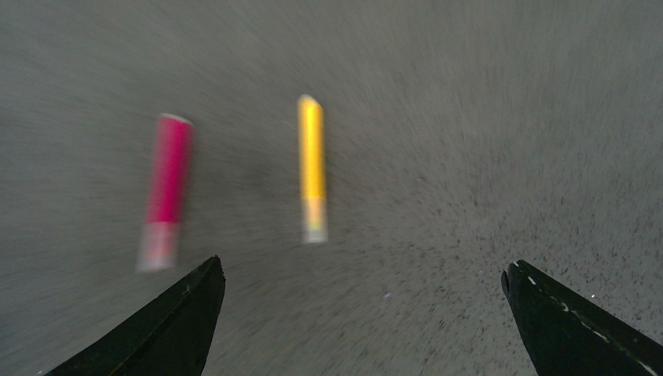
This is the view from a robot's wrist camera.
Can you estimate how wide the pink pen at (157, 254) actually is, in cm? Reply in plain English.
Probably around 2.7 centimetres.
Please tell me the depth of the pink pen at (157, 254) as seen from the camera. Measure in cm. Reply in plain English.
The depth is 24.9 centimetres.
